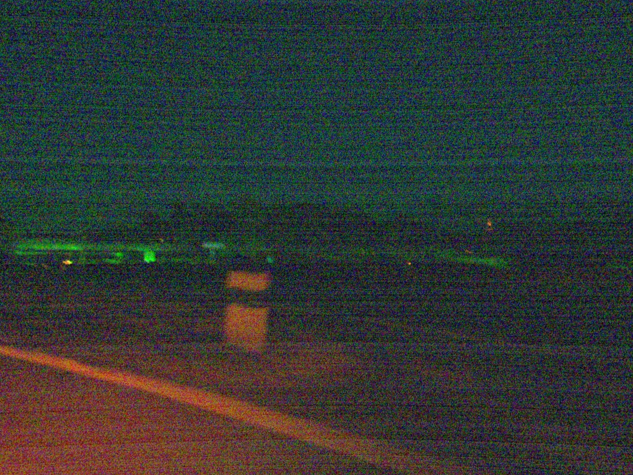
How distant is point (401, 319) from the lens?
397 inches

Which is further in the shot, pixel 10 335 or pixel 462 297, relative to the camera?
pixel 462 297

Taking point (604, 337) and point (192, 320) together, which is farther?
point (192, 320)

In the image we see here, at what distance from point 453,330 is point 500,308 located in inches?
159

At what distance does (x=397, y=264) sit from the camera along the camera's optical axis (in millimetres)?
22242

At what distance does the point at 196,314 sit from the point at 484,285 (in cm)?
1200

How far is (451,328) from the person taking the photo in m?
8.72

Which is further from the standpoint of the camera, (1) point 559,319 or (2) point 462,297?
(2) point 462,297

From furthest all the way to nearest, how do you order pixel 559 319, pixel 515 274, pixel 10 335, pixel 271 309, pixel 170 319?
pixel 515 274 > pixel 271 309 > pixel 170 319 > pixel 559 319 > pixel 10 335

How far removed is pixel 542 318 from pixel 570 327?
1239 millimetres

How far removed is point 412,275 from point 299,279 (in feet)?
30.6

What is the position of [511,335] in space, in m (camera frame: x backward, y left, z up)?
(-7.76, -3.23, -1.58)

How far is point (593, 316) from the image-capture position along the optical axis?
9.80 metres

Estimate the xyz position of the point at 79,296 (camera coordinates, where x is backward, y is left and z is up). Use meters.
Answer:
(-19.27, 9.29, -2.26)

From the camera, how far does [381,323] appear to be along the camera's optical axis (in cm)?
957

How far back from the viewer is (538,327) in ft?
27.9

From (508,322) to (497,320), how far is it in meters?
0.37

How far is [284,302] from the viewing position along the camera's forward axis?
14754 mm

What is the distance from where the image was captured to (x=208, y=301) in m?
15.5

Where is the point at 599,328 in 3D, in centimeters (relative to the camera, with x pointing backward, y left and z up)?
(-835, -509, -160)

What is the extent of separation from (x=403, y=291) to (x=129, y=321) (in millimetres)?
10462

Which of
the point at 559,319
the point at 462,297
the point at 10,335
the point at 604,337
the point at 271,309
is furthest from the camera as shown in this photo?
the point at 462,297

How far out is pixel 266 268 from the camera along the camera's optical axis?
33372 mm
